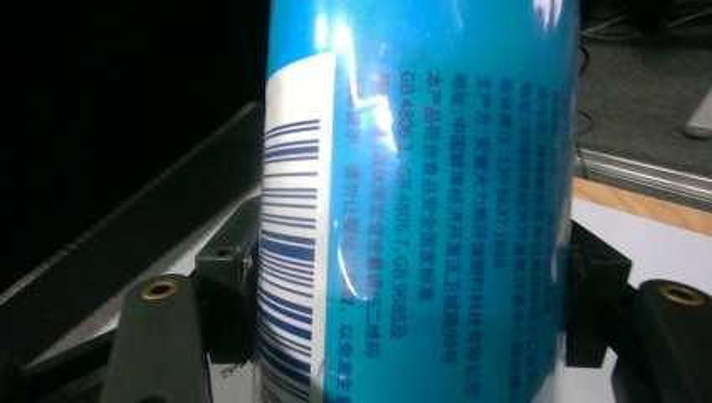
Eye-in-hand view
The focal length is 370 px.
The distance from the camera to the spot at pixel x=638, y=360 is 63 millimeters.
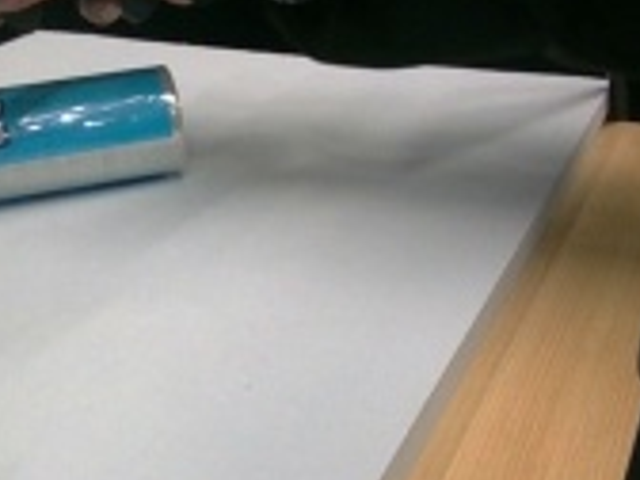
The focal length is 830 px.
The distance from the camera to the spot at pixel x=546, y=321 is 361 millimeters.
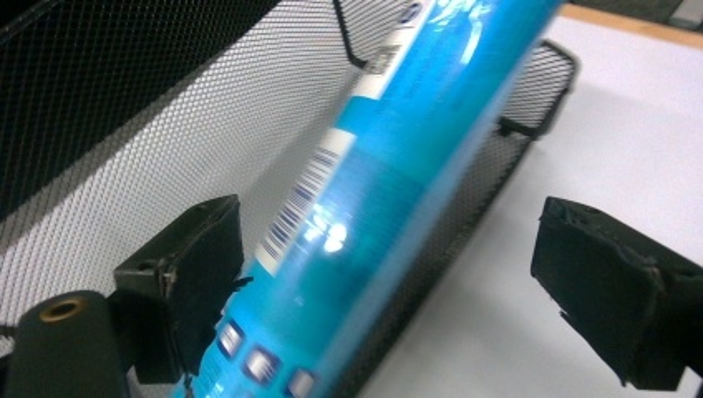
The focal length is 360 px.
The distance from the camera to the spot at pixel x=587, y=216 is 77 millimeters.
